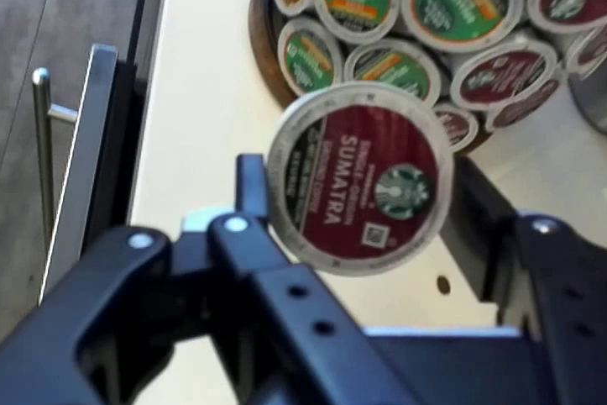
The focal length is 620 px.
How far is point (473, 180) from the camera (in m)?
0.148
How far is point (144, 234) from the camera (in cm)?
11.8
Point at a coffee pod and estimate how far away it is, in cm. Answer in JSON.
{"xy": [358, 157], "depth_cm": 15.5}
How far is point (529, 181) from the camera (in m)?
0.419
